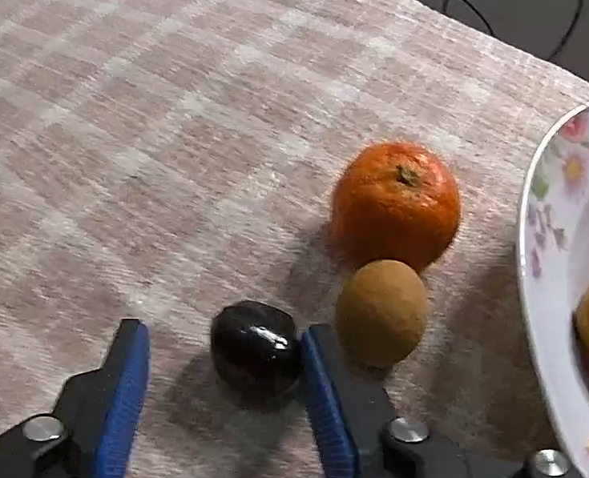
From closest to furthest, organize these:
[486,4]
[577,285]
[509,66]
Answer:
[577,285]
[509,66]
[486,4]

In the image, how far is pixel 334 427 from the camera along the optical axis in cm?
8.4

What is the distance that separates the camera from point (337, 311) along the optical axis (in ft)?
0.434

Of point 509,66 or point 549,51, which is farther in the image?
point 549,51

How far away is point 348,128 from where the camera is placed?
18.9 cm

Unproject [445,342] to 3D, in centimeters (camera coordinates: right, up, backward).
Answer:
(4.6, -3.1, -14.2)

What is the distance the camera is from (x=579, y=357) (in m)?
0.118

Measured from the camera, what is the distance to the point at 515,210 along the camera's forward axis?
0.170m

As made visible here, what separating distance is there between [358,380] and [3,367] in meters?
0.108

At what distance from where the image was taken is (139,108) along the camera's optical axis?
0.195 meters

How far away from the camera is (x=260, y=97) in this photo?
198 mm

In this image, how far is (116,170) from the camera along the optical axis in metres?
0.175

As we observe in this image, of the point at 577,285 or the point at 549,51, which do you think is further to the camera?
the point at 549,51

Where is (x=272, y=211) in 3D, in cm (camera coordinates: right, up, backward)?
(-0.7, 0.9, -16.6)

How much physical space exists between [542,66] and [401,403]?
190 millimetres

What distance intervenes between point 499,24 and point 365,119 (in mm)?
386

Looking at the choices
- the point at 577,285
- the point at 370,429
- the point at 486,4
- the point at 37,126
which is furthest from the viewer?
the point at 486,4

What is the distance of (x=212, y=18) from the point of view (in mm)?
232

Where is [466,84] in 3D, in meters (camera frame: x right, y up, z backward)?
(0.080, 0.068, -0.208)

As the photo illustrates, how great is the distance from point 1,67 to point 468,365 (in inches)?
9.91

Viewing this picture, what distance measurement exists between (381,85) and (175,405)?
0.498 ft

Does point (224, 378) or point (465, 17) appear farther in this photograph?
point (465, 17)

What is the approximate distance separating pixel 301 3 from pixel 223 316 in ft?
0.616
